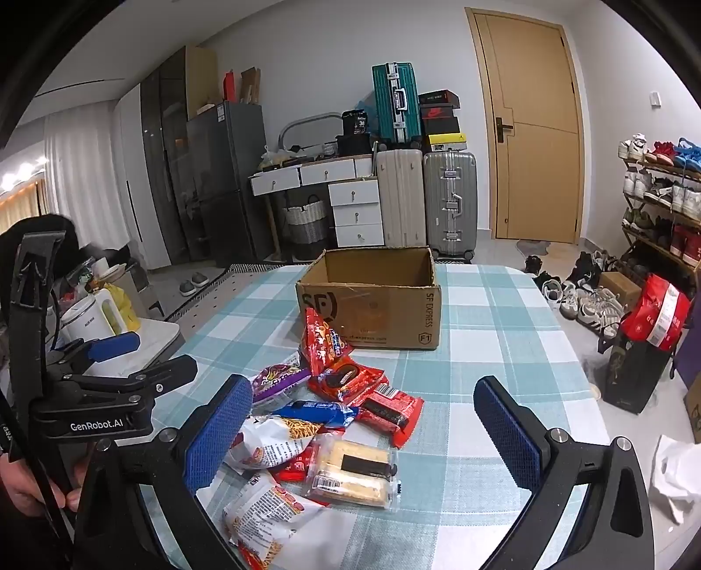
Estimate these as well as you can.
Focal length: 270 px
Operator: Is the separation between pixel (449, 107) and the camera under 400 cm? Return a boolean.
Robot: True
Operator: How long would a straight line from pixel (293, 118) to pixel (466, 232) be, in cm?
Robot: 186.1 cm.
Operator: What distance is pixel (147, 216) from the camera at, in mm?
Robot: 2539 mm.
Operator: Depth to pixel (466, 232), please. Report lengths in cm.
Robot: 194.3 cm.
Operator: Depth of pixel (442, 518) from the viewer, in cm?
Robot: 19.3 cm.
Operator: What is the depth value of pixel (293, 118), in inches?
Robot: 79.6 in.
